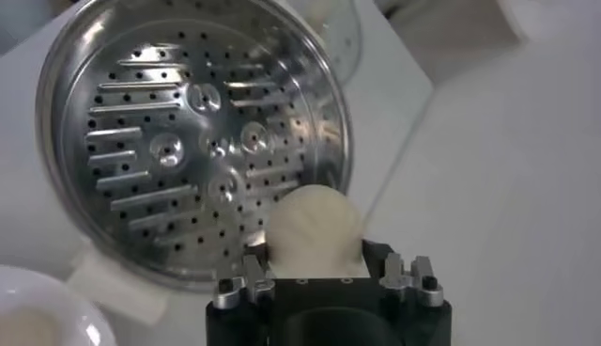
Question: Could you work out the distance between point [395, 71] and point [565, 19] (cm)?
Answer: 36.4 cm.

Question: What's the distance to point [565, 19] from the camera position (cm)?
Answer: 66.4 cm.

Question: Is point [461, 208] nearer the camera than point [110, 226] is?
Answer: No.

